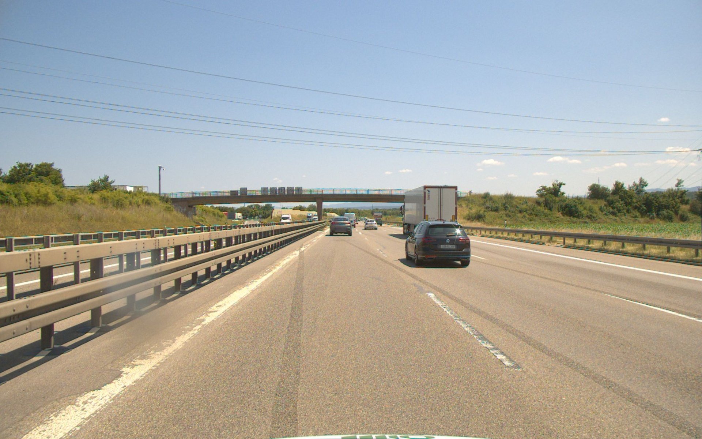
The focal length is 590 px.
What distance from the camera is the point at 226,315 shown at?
9.11m

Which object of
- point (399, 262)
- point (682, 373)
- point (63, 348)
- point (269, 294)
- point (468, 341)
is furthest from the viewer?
point (399, 262)

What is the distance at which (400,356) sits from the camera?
21.3ft

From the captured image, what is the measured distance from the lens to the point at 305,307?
10.1 m

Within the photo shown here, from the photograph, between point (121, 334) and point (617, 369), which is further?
point (121, 334)

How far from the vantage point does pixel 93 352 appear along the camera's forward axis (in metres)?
6.71

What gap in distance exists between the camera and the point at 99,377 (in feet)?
18.4

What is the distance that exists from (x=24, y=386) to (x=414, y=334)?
173 inches

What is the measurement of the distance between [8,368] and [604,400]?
5.76 metres

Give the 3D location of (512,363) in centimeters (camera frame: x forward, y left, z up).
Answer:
(628, -165, -150)

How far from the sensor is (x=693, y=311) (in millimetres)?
9923

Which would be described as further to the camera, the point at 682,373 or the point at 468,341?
the point at 468,341

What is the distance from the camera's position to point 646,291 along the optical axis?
12716mm

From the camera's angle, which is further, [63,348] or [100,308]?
[100,308]

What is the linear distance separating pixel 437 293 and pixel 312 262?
27.0 ft

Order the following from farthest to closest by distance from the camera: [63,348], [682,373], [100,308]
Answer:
1. [100,308]
2. [63,348]
3. [682,373]

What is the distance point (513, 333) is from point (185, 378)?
4.38 metres

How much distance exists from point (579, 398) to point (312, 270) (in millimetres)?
12360

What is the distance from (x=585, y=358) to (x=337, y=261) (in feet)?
47.9

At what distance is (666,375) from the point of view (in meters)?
5.88

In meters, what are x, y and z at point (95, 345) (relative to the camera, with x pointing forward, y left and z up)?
(7.12, 3.15, -1.48)

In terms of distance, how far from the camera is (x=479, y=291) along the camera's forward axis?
1230 centimetres

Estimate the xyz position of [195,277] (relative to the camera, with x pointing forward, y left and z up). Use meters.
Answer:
(13.38, 3.65, -1.33)
